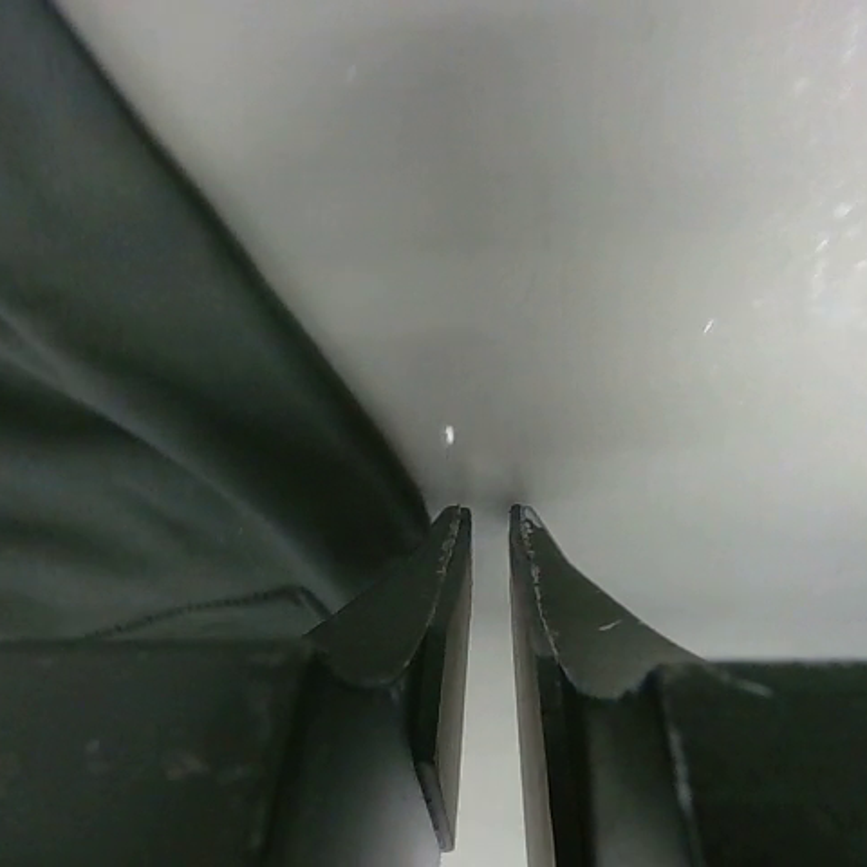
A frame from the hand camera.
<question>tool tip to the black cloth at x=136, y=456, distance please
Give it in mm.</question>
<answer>73 mm</answer>
